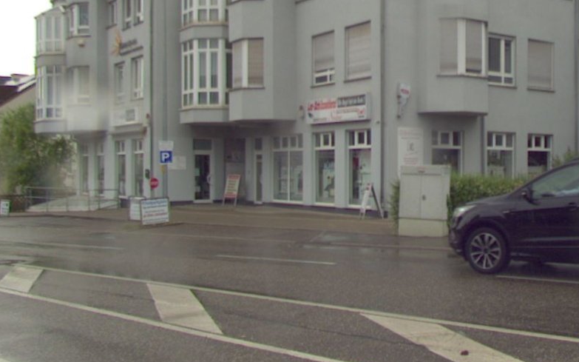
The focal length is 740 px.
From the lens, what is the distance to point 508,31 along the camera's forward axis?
2437 centimetres

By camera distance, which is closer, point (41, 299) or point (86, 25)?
point (41, 299)

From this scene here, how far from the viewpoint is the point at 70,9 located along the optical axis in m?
34.7

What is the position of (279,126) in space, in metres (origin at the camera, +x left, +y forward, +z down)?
(0.32, 27.26, -1.95)

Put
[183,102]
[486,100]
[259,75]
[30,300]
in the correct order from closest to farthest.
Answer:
[30,300] → [486,100] → [259,75] → [183,102]

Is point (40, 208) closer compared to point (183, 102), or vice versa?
point (183, 102)

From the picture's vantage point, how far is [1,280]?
11.6 meters

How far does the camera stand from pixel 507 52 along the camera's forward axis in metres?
25.1

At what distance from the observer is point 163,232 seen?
22098mm

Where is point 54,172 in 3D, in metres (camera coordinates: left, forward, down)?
(12.85, 42.62, -0.45)

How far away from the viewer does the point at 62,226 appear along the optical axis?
26.3 metres

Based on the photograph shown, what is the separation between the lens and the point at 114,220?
2635 cm

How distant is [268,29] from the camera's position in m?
25.8

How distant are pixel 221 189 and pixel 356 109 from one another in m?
9.42

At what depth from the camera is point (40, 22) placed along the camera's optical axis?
36.3 meters

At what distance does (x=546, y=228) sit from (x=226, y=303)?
71.2 feet

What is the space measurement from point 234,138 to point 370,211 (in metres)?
9.59

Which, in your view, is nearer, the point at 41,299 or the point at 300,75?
the point at 41,299

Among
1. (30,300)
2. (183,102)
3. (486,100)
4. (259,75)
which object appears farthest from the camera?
(183,102)

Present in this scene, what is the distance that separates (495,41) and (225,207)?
1202 cm

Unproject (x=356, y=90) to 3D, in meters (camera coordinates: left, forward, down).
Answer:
(-2.13, 23.08, -2.76)

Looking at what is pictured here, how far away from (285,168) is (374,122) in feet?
27.3

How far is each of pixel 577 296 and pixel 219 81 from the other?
20.7 meters
